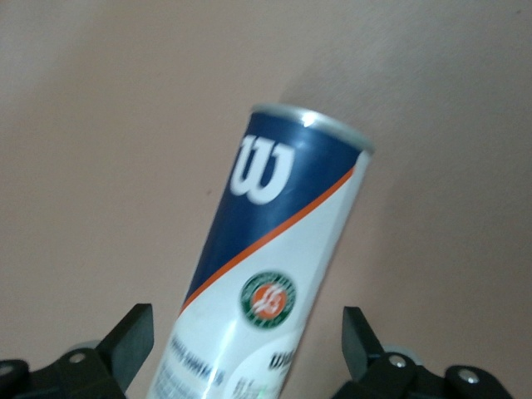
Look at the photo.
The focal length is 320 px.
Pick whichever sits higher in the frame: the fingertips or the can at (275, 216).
the can at (275, 216)

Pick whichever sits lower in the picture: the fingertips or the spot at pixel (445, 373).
the spot at pixel (445, 373)

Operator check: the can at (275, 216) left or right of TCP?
right

